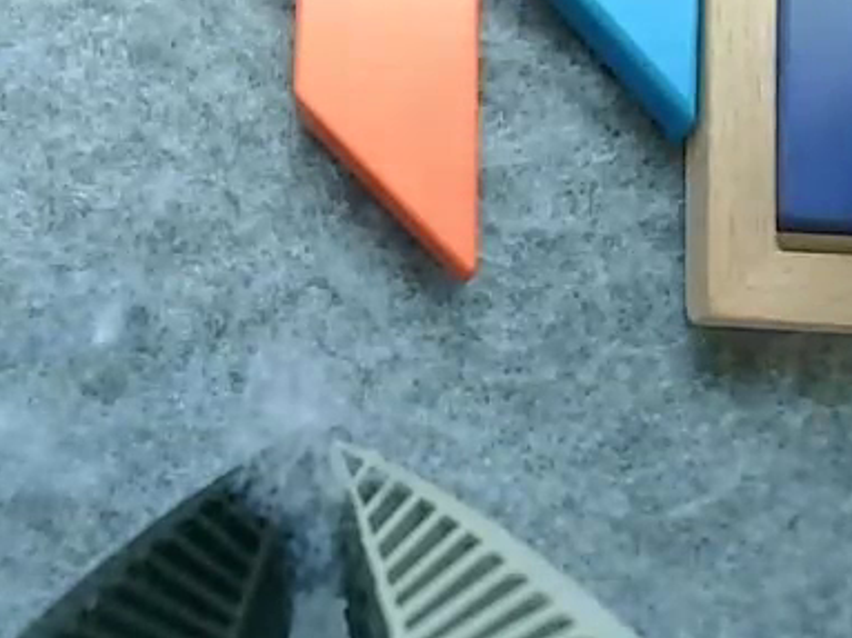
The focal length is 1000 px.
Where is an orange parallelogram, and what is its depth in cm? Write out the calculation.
Pixel: (385, 21)
Edge pixels: (292, 25), (479, 27)
Size in the image = sqrt((479 - 292)^2 + (27 - 25)^2) = 187 px
Physical size: about 2.5 cm
Depth = focal length * physical size / size in the image = 1000 * 2.5 / 187 = 13.4 cm
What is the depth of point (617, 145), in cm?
14.5
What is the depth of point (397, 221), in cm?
14.1
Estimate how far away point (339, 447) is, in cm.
13.4
